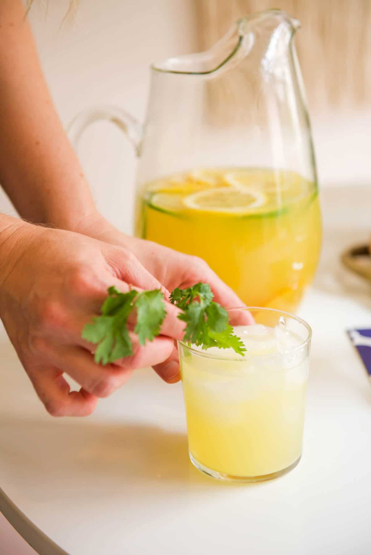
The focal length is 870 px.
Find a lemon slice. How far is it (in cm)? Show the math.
Location: (270, 182)
Endpoints: (224, 176), (307, 189)
Size in pixels = √((307 - 224)² + (189 - 176)²) = 84 px
Real size ≈ 7.0 cm
Depth = focal length × real size / size in pixels = 870 × 7.0 / 84 = 72.5 cm
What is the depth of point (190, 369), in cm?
56.7
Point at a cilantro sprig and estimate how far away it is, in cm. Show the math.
Location: (152, 321)
Endpoints: (84, 326), (227, 317)
Size in pixels = √((227 - 84)² + (326 - 317)²) = 143 px
Real size ≈ 8.4 cm
Depth = focal length × real size / size in pixels = 870 × 8.4 / 143 = 51.1 cm
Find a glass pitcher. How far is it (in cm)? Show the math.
Location: (229, 160)
Endpoints: (212, 49), (256, 305)
Size in pixels = √((256 - 212)² + (305 - 49)²) = 260 px
Real size ≈ 21.6 cm
Depth = focal length × real size / size in pixels = 870 × 21.6 / 260 = 72.3 cm
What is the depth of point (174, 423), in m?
0.635
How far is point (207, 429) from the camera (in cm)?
56.6
